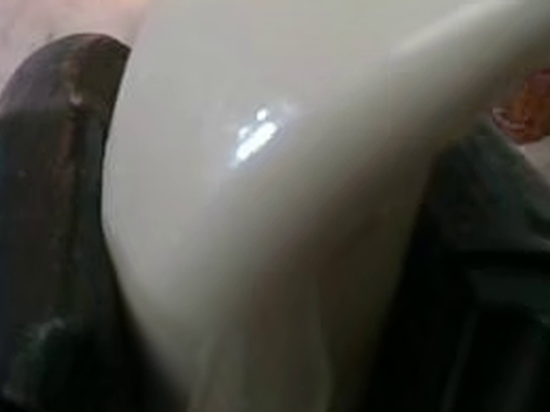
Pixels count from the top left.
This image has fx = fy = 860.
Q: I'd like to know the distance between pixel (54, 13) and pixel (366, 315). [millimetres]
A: approx 1501 mm
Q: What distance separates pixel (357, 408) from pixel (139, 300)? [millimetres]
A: About 27 mm.
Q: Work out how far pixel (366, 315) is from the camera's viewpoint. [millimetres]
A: About 68 mm from the camera.
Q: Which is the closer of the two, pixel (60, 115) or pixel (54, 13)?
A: Pixel (60, 115), it seems.
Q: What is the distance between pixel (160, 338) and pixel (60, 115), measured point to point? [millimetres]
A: It comes to 20 mm.
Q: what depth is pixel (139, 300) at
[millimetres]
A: About 60 mm.
